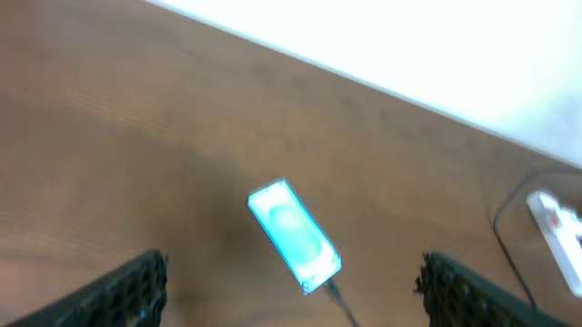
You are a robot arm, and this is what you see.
[request] Which is closer: point (56, 43), point (115, 146)? Reply in plain English.
[reply] Closer: point (115, 146)
[request] How far away does point (454, 121) sit from the point where this was shot in meters? Reply in plain English.
[reply] The camera is 0.746 m from point (454, 121).
[request] How far into the scene is point (336, 64), counting from the camera in meters? Reply in plain English.
[reply] Estimated at 0.679 m.
[request] camera to point (306, 18) distance pls
Use meters. Reply in plain English.
[reply] Roughly 0.611 m.
[request] Please tell me the depth of point (190, 125) as seen from the camera. Use meters. Reply in plain English.
[reply] 0.456 m, roughly.
[request] What is the depth value of point (75, 247) in meters? Reply in plain English.
[reply] Close to 0.310 m.
